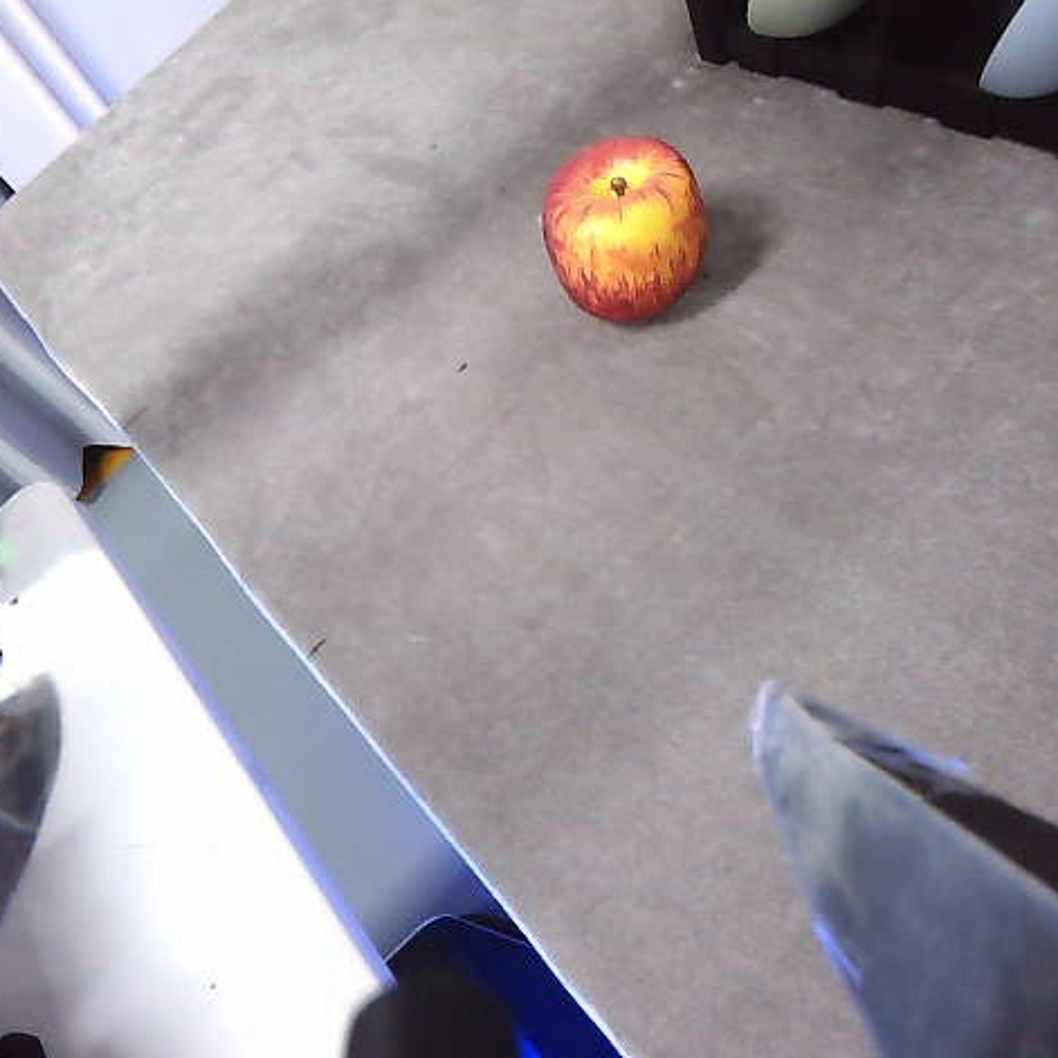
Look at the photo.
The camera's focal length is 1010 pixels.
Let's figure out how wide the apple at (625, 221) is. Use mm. 69 millimeters
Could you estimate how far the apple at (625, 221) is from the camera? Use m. 0.422 meters
